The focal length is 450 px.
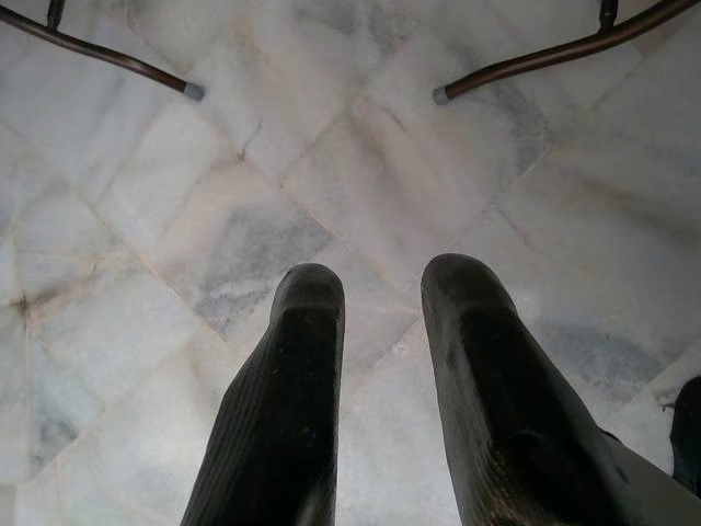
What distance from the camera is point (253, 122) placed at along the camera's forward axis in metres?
0.754

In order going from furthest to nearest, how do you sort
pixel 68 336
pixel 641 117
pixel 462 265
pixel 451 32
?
pixel 68 336
pixel 451 32
pixel 641 117
pixel 462 265

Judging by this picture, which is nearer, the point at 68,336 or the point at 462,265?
the point at 462,265

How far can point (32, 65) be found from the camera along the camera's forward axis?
34.44 inches

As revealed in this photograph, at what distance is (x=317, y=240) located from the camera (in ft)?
2.322

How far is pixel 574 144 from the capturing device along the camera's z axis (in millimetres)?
649

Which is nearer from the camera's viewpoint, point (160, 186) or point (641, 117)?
point (641, 117)

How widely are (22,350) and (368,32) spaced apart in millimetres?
822

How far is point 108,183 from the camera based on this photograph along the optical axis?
2.641 ft

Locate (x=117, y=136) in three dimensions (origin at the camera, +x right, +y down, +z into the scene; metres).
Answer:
(-0.430, -0.231, 0.813)

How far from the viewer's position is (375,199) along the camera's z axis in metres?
0.697

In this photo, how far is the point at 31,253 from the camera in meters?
0.823

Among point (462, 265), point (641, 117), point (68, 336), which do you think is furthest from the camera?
point (68, 336)

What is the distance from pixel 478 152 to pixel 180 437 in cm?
65.1

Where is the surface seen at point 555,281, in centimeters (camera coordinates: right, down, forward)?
(28.7, 2.6, 63.3)

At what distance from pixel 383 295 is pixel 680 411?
42.0 centimetres

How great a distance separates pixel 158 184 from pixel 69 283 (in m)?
0.241

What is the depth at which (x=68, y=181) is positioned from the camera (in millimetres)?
826

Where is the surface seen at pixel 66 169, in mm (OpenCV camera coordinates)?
(-536, -175, 831)

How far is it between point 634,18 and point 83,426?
976mm

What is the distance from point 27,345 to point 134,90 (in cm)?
50.0

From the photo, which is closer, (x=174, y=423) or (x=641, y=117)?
(x=641, y=117)

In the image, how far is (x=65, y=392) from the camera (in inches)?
30.48
